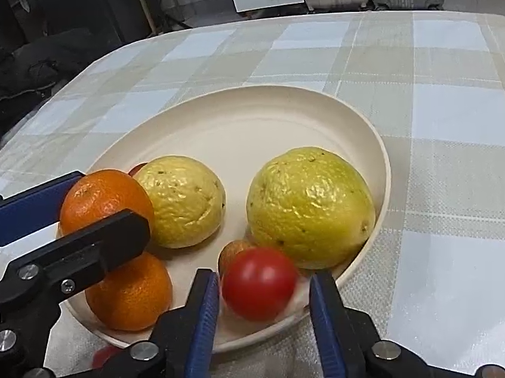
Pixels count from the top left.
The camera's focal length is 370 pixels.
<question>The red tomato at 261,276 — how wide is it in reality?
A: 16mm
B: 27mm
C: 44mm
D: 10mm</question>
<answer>B: 27mm</answer>
